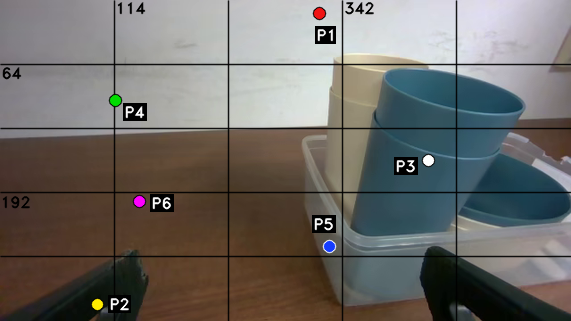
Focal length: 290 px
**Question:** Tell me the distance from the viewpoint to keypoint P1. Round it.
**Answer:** The depth is 55 centimetres.

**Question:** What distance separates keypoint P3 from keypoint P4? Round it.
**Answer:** roughly 57 centimetres

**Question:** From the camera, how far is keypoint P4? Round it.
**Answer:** Roughly 55 centimetres.

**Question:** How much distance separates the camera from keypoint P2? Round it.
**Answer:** Approximately 7 centimetres.

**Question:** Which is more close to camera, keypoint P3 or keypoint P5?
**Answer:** Keypoint P3 is nearer the lens.

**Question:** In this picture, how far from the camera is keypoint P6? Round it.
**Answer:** Its depth is about 40 centimetres.

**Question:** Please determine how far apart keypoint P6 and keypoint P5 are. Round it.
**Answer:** Close to 27 centimetres.

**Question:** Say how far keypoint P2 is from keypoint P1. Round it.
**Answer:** Just about 58 centimetres.

